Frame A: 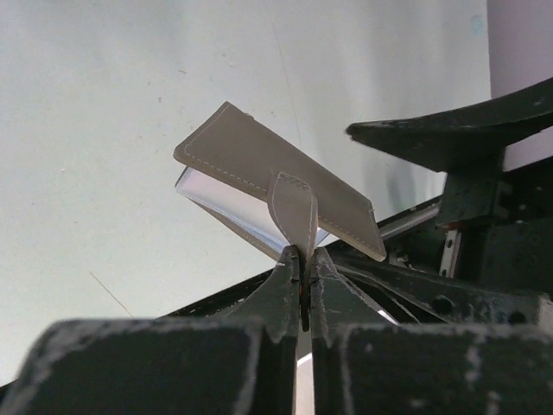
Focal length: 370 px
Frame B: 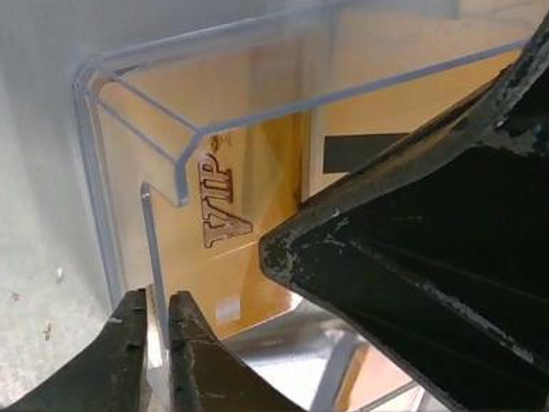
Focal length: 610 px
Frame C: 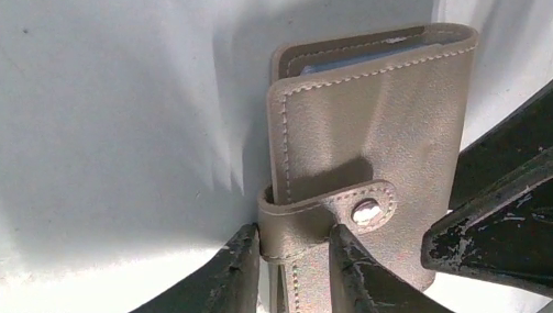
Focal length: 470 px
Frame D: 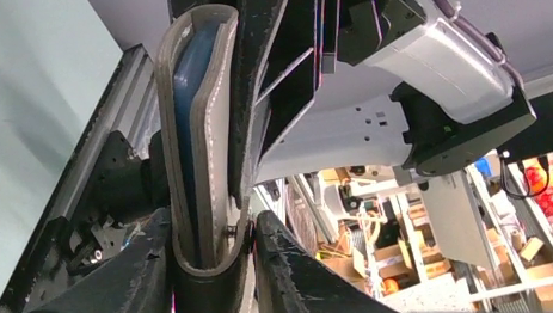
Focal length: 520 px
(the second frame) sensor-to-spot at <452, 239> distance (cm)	12.6
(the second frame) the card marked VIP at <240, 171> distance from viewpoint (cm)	16.2
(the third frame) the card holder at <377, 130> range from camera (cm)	14.3
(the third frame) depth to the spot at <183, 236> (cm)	13.9
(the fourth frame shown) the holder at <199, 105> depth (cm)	10.8
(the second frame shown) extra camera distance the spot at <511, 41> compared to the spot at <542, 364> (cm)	10.6
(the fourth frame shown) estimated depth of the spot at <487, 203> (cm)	420.9
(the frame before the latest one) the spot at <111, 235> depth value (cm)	12.5
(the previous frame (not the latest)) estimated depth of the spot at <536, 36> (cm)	21.0
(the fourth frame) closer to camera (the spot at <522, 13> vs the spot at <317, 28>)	spot at <317, 28>
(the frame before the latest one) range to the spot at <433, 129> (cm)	15.5
